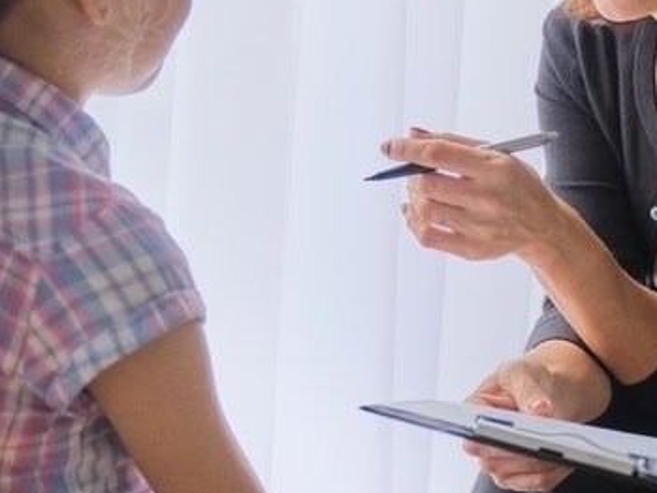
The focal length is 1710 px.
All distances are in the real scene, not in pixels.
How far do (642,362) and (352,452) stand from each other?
1.83 feet

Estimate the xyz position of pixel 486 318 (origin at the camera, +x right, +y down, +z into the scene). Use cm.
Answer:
(18, 8, 196)

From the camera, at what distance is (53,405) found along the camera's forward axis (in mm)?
914

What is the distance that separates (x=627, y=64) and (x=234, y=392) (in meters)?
0.52

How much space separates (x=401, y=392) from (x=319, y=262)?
0.20 meters

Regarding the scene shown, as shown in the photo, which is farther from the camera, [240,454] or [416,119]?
[416,119]

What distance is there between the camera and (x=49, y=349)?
2.95 feet

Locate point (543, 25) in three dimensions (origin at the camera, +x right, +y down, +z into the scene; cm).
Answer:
(23, -24, 183)

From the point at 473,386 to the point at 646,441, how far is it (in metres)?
0.84

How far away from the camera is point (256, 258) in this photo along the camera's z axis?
173 centimetres

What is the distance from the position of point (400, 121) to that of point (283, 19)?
0.20 meters

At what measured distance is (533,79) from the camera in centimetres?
194

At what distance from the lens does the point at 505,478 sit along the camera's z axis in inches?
54.0

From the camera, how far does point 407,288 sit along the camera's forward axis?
190cm

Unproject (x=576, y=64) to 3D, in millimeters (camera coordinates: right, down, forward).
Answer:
(238, -174, 1625)

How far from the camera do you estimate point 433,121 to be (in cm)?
187

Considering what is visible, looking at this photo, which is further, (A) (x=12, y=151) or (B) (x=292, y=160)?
(B) (x=292, y=160)

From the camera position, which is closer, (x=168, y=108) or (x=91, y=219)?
(x=91, y=219)

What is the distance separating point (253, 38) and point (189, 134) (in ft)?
0.37

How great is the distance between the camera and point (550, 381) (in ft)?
4.49

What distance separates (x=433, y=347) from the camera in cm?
193
